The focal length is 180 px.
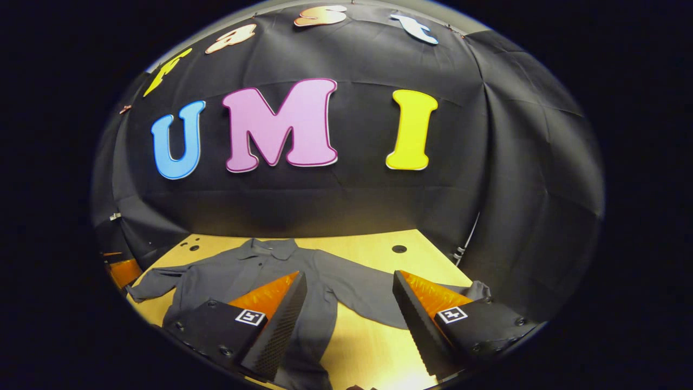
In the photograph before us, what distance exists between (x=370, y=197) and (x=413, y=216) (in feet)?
0.726

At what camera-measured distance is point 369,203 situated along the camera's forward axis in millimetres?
606

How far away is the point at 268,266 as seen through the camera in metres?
0.474

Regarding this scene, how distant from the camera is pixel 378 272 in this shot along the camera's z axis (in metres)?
0.448

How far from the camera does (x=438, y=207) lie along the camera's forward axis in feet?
2.139

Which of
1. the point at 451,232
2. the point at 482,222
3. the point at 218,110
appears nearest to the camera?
the point at 218,110

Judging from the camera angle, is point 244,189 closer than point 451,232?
Yes

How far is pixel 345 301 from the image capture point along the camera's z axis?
1.101 ft

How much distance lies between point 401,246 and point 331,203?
304 mm

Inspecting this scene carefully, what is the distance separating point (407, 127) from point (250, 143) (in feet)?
1.585

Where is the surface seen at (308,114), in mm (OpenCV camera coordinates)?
(-109, -270, 422)

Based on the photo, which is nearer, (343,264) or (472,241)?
(343,264)

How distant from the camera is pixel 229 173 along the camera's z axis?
18.28 inches

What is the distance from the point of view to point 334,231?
65.8 centimetres

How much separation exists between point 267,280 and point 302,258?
0.479ft

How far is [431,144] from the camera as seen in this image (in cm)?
51.7

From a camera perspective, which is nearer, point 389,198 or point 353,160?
point 353,160

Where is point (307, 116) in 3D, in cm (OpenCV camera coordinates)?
(-11.2, -26.4, 42.5)

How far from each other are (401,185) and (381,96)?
34.1cm

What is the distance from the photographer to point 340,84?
0.392 meters

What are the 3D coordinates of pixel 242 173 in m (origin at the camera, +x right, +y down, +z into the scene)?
(-0.333, -0.096, 0.474)

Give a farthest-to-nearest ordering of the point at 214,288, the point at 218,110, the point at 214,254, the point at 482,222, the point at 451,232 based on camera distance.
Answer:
the point at 451,232 > the point at 482,222 > the point at 214,254 > the point at 218,110 > the point at 214,288

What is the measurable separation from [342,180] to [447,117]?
0.454 metres
